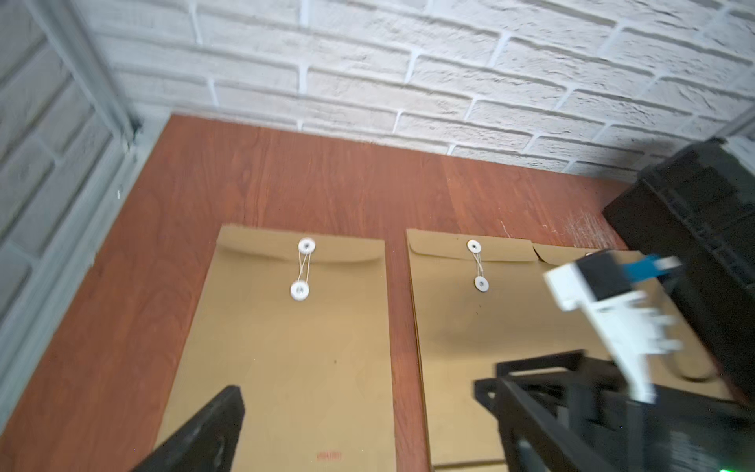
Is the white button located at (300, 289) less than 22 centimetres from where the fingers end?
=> No
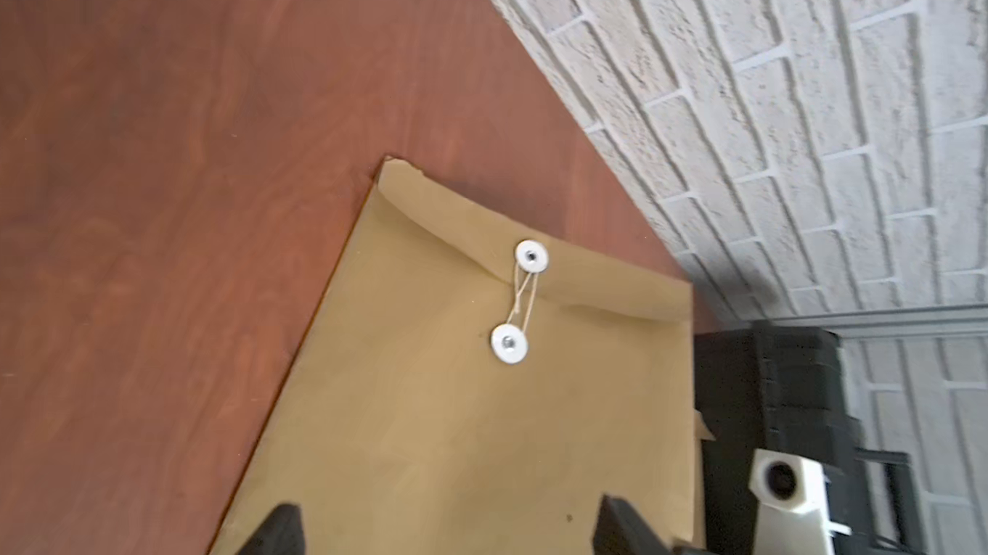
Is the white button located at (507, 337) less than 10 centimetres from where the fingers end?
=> No
